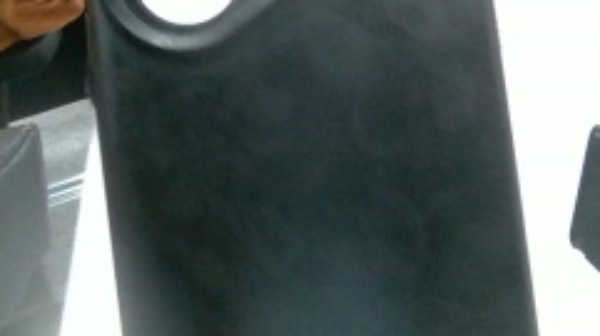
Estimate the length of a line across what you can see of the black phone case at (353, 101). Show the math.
Real size: about 5.8 cm
Edges: (101, 128), (505, 85)
Apparent size = sqrt((505 - 101)^2 + (128 - 85)^2) = 406 px
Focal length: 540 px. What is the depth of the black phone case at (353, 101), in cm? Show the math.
Distance from the camera = focal length * real size / apparent size = 540 * 5.8 / 406 = 7.7 cm
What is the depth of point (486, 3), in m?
0.078
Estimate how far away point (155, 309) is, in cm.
7.8
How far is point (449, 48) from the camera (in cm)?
7.7
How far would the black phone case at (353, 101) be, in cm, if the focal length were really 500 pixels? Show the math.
Distance from the camera = focal length * real size / apparent size = 500 * 5.8 / 406 = 7.1 cm
